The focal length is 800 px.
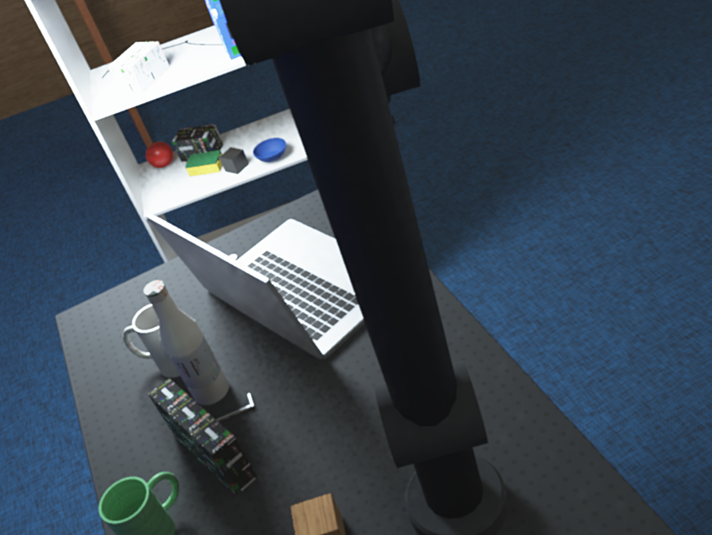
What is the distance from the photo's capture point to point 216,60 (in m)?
2.03

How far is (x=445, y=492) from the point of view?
948 millimetres

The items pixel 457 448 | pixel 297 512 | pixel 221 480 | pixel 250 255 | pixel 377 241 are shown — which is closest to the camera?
pixel 377 241

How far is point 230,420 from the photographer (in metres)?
1.24

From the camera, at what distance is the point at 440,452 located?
0.88 metres

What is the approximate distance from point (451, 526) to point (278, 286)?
0.59m

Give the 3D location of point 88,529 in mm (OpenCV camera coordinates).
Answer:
(-744, 730, 2238)

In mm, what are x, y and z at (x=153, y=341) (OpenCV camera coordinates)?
(-324, 118, 1286)

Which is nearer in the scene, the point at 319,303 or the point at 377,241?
the point at 377,241

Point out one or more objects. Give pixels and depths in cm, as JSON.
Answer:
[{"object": "laptop", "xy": [293, 273], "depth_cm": 145.0}, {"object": "box", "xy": [203, 436], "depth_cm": 109.7}, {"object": "mug", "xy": [148, 518], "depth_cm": 105.4}, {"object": "block", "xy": [318, 523], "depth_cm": 100.2}]

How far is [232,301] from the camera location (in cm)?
140.5

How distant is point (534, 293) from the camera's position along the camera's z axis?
2493mm

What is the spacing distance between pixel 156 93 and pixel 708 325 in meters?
1.61

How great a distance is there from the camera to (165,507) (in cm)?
111.5

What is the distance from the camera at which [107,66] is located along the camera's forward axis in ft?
7.17

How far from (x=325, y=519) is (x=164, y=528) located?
238 mm

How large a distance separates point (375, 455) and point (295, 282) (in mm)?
406

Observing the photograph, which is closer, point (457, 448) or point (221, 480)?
point (457, 448)
